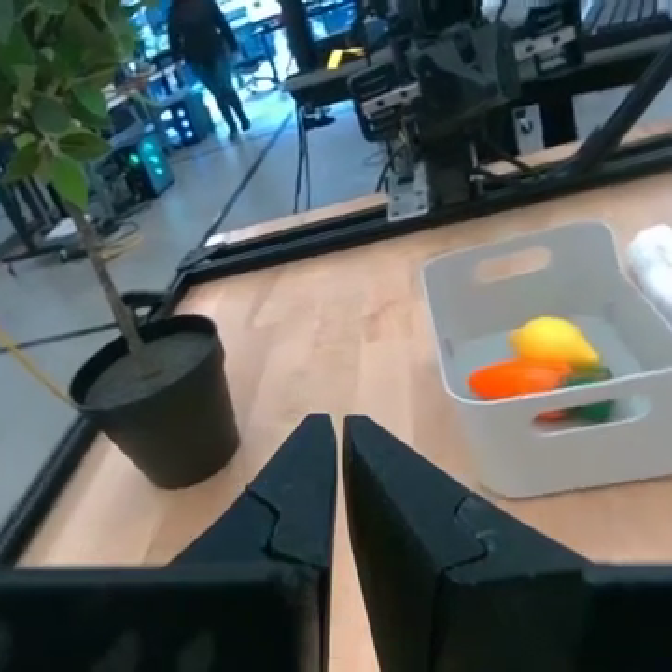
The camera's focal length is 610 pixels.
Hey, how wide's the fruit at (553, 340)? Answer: 53 millimetres.
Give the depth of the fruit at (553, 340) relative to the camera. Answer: 412 millimetres.
